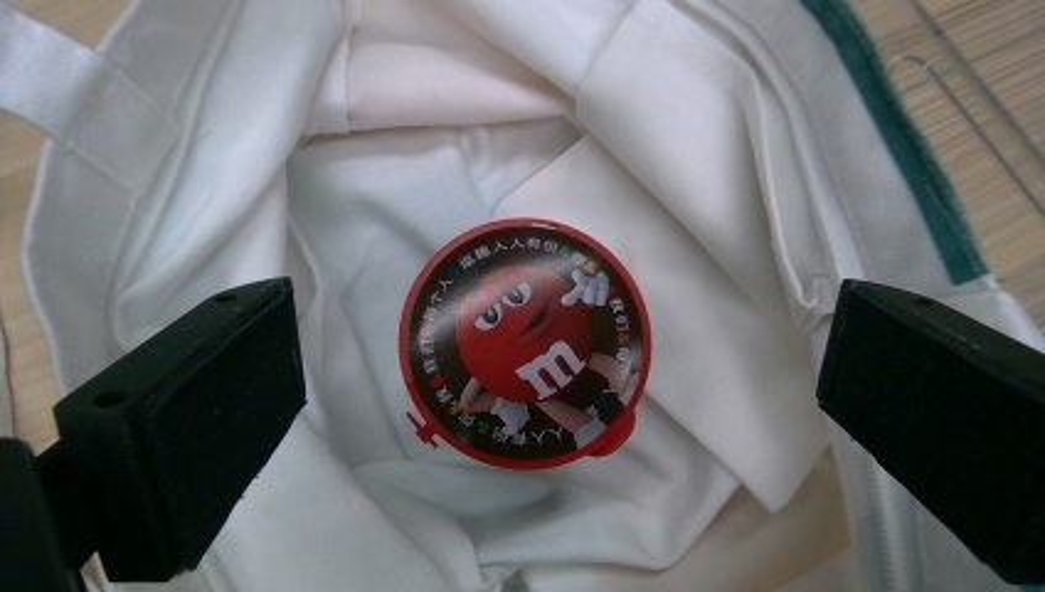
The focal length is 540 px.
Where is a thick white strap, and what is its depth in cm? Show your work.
Position in the image: (67, 92)
Edges: (48, 134), (97, 54)
Apparent span = √((97 - 48)² + (134 - 54)²) = 94 px
True span ≈ 2.3 cm
Distance from the camera = focal length · true span / apparent span = 540 · 2.3 / 94 = 13.2 cm
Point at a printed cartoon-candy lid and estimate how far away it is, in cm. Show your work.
Position in the image: (523, 326)
Edges: (400, 344), (649, 344)
Apparent span = 649 - 400 = 249 px
True span ≈ 6.3 cm
Distance from the camera = focal length · true span / apparent span = 540 · 6.3 / 249 = 13.7 cm
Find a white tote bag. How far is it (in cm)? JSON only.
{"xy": [292, 139], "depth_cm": 17.9}
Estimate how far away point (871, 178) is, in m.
0.152
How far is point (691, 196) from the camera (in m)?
0.196
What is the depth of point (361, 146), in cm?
22.0
